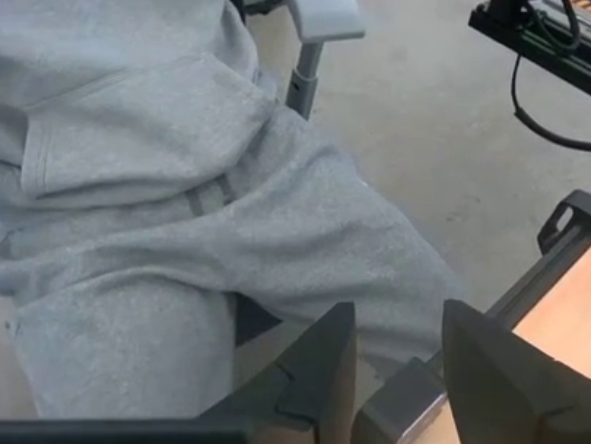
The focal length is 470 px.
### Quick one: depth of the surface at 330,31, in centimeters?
67.2 centimeters

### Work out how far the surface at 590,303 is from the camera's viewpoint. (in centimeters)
32.1 centimeters

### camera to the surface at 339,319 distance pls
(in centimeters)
9.1 centimeters

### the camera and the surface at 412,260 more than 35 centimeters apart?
yep

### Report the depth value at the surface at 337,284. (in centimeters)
57.0 centimeters

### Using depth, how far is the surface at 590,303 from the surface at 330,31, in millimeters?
507 millimeters

